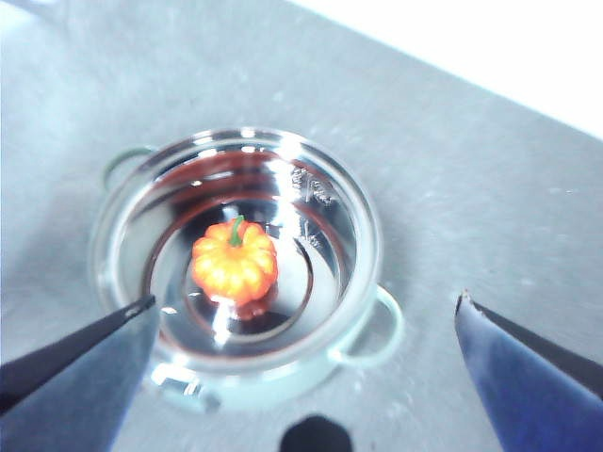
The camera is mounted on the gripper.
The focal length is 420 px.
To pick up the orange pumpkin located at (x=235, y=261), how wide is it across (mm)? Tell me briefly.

In reality, the orange pumpkin located at (x=235, y=261) is 79 mm wide.

